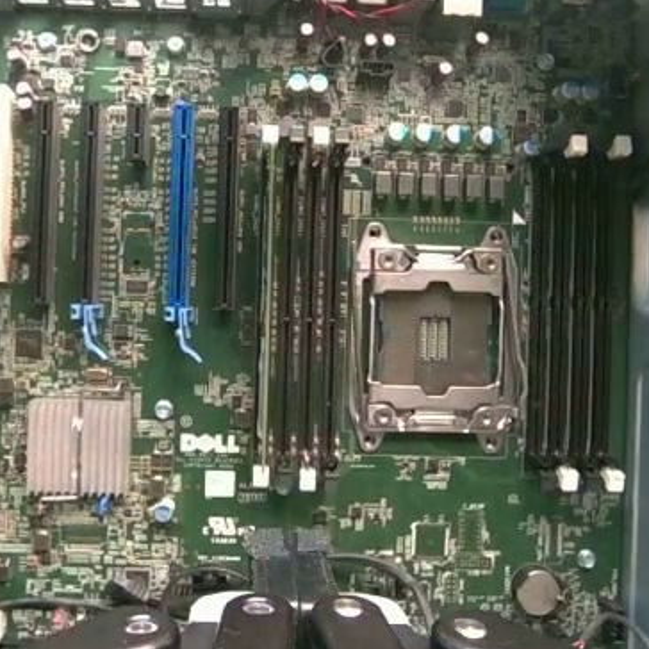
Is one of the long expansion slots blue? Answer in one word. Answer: Yes
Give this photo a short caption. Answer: Gripper over a green Dell motherboard
gripper aperture needed for the small finned heat sink at (x=79, y=448)? Answer: I'd say 0.044 metres.
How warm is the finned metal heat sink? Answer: Can't tell from a photo
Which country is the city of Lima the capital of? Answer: Peru
